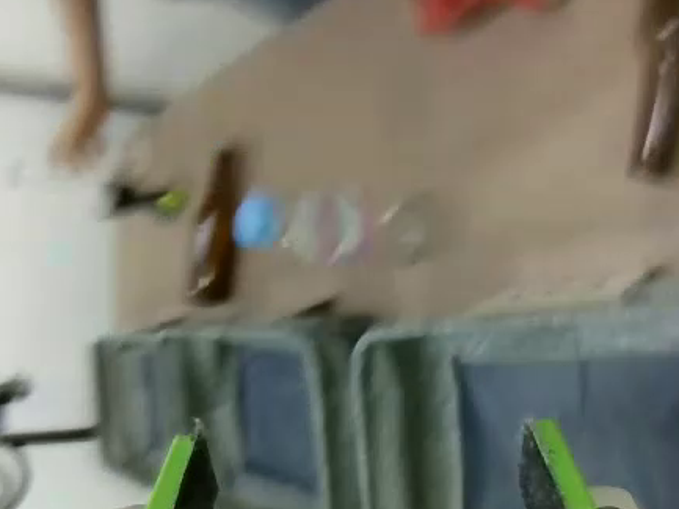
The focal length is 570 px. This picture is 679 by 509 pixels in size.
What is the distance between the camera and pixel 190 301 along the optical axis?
31.88 inches

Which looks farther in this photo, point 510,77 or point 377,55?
point 377,55

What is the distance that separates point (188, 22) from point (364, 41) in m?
1.194

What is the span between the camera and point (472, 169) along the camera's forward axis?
17.86 inches

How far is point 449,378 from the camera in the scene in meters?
0.443

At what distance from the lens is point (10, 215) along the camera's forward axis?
1.307 metres

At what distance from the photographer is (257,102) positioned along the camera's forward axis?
0.707m

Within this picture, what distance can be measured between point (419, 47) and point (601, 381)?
33.4cm

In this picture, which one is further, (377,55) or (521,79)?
(377,55)

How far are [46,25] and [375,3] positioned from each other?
114.5 cm

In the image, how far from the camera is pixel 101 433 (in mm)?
890

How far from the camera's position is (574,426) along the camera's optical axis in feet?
1.194

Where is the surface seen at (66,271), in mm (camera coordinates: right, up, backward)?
(-724, -41, -1397)

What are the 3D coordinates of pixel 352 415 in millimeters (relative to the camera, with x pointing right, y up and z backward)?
(10, -133, -456)

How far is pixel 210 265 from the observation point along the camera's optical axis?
702 millimetres

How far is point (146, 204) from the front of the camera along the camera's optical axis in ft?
2.668

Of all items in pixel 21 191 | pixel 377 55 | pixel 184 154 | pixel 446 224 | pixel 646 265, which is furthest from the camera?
pixel 21 191

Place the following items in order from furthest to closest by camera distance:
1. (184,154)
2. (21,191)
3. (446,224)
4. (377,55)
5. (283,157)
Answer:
(21,191), (184,154), (283,157), (377,55), (446,224)

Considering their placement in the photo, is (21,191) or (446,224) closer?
(446,224)

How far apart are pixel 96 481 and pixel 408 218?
4.404ft

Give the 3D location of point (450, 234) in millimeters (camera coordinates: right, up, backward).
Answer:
(92, 17, -468)

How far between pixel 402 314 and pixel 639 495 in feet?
0.841

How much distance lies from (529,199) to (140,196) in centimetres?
58.7
